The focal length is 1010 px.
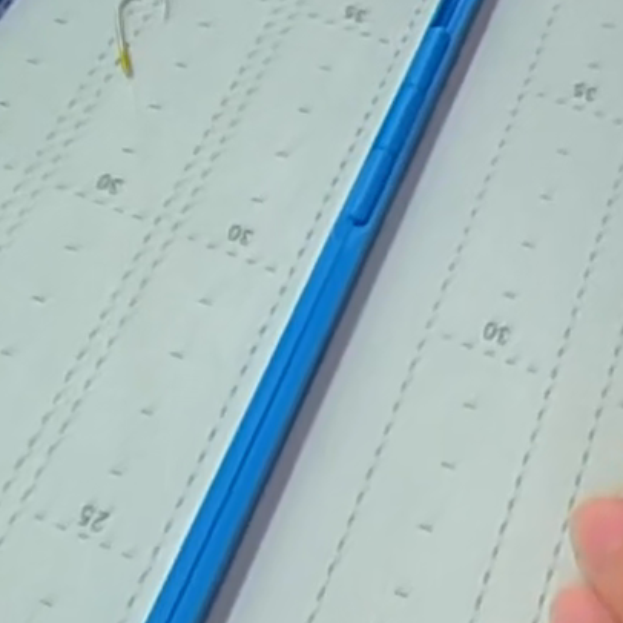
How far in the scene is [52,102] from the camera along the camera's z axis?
0.620ft

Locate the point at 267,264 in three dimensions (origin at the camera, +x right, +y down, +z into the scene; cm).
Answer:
(-0.7, -0.8, 17.6)

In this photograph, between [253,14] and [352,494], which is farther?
[253,14]

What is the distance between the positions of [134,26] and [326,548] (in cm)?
10.3

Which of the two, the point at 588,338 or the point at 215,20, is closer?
the point at 588,338

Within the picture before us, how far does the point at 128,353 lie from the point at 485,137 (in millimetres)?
74

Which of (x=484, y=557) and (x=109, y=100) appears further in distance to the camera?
(x=109, y=100)

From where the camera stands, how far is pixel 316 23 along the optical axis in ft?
0.634

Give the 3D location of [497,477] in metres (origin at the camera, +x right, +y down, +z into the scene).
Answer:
(0.029, 0.026, 0.162)

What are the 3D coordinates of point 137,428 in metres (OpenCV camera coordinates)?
(-0.027, 0.018, 0.168)

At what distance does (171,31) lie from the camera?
0.637 feet

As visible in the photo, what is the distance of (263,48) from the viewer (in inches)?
7.55

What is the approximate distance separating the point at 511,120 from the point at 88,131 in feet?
0.256

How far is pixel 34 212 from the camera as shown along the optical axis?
18.2cm

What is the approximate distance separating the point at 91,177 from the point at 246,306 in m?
0.038

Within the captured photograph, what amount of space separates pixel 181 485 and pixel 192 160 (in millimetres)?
57

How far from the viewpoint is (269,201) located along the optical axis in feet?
0.593

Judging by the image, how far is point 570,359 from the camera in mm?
168

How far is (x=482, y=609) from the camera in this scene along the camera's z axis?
0.510 feet

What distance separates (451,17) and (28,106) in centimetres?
8.0

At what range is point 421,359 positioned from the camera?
0.169m
